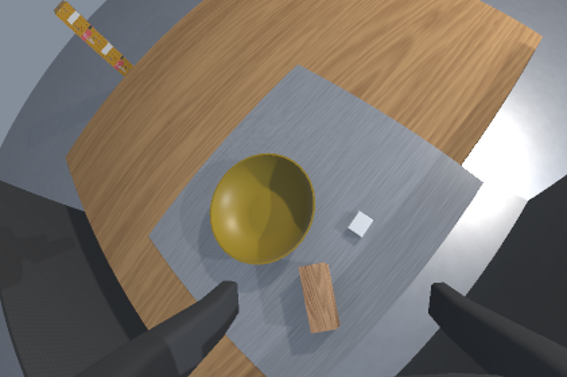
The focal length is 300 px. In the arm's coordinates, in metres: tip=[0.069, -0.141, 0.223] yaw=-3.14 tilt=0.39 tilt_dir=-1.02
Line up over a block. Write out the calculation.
Block: pixel (319, 298)
Going straight down, the gripper lands at: (363, 290)
Gap right in the picture ≈ -0.058 m
Gap up in the picture ≈ -0.011 m
Picture right, in the arm's axes = (cos(yaw), sin(yaw)) = (cos(-3.14), sin(-3.14)) = (-1.000, -0.002)
Picture up, in the arm's axes = (-sin(yaw), cos(yaw)) = (0.002, -1.000)
Move = gap right × picture right + gap up × picture up = -0.058 × (-1.000, -0.002) + (-0.011) × (0.002, -1.000) = (0.058, 0.011) m
New position = tip + move = (0.069, -0.141) + (0.058, 0.011) = (0.127, -0.130) m
Distance to move = √(0.058² + 0.011²) = 0.059 m
Lined up before the move (within 0.02 m)? 0.059 ≥ 0.02, so no
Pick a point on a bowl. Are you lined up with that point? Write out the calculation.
Bowl: pixel (261, 209)
Going straight down, the gripper lands at: (363, 290)
Gap right in the picture ≈ -0.167 m
Gap up in the picture ≈ 0.127 m
Picture right, in the arm's axes = (cos(yaw), sin(yaw)) = (cos(-3.14), sin(-3.14)) = (-1.000, -0.002)
Picture up, in the arm's axes = (-sin(yaw), cos(yaw)) = (0.002, -1.000)
Move = gap right × picture right + gap up × picture up = -0.167 × (-1.000, -0.002) + 0.127 × (0.002, -1.000) = (0.167, -0.127) m
New position = tip + move = (0.069, -0.141) + (0.167, -0.127) = (0.236, -0.268) m
Distance to move = √(0.167² + (-0.127)²) = 0.210 m
Lined up (within 0.02 m)? 0.210 ≥ 0.02, so no
